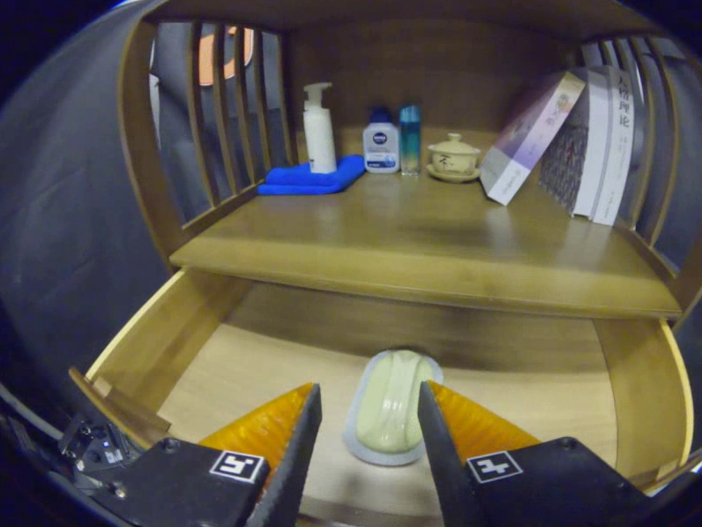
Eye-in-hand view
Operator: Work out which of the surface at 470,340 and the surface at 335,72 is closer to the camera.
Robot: surface at 470,340
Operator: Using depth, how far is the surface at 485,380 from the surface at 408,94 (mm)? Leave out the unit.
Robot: 484
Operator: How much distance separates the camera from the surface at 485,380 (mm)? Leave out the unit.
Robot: 232
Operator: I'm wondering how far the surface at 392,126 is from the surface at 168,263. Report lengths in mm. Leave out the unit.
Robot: 390
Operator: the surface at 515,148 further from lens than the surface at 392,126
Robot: No
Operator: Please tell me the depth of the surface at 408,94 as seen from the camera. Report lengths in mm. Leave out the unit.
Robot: 385
